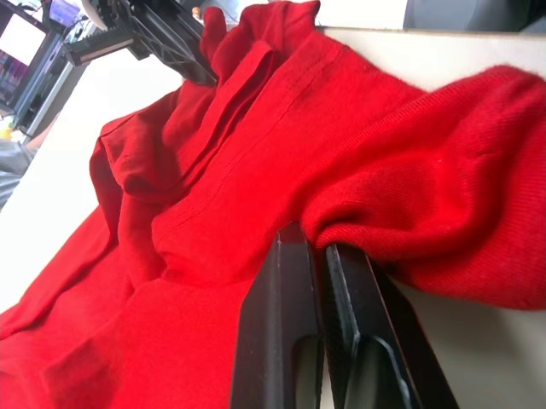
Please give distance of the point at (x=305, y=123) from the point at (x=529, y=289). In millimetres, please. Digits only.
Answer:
88
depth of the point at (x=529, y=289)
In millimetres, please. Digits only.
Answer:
64
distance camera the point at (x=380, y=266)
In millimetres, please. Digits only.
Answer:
74
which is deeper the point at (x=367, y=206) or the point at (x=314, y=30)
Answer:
point at (x=314, y=30)
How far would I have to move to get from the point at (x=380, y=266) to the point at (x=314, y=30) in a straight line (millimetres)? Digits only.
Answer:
126
